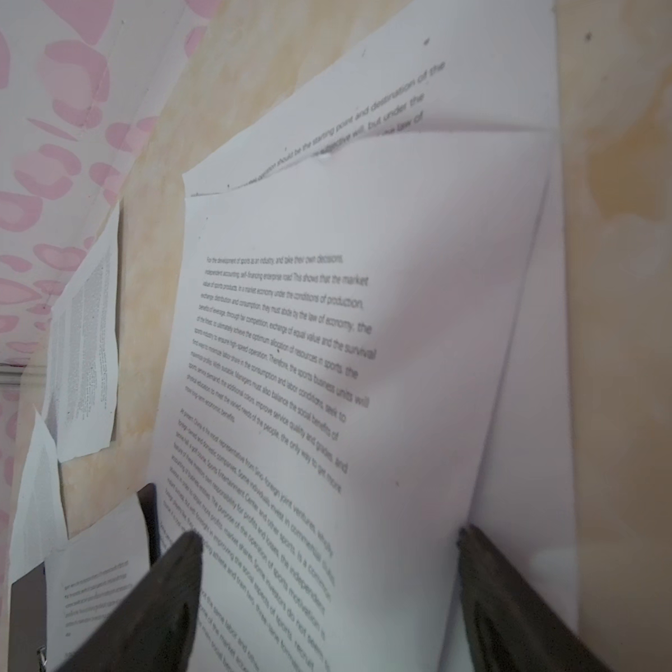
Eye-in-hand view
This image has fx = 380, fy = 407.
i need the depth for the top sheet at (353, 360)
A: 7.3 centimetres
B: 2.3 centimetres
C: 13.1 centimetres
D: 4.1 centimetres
C
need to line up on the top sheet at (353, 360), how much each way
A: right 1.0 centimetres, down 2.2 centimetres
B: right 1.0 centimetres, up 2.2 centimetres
B
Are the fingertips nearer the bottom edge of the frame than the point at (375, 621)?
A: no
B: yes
A
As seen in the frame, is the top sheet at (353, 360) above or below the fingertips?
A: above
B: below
A
